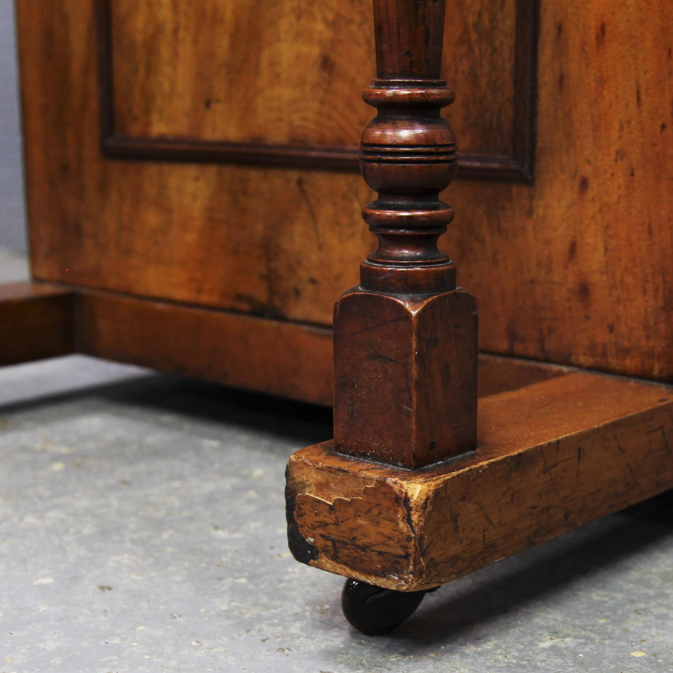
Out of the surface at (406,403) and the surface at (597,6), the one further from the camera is the surface at (597,6).
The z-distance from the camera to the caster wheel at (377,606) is 860 millimeters.
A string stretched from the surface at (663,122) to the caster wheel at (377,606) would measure 284 millimeters.
